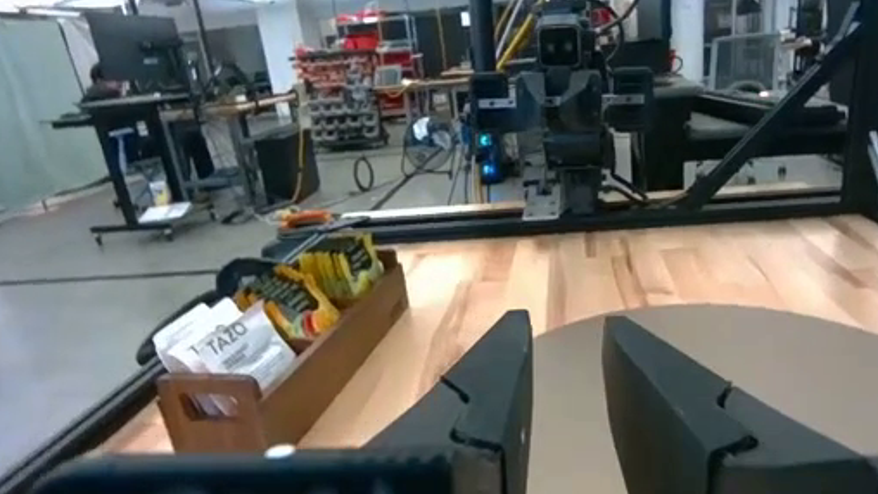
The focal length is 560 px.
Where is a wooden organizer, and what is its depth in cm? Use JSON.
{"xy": [277, 415], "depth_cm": 38.1}
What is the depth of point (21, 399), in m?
1.87
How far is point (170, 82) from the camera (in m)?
3.70
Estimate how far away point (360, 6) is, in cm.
470.6
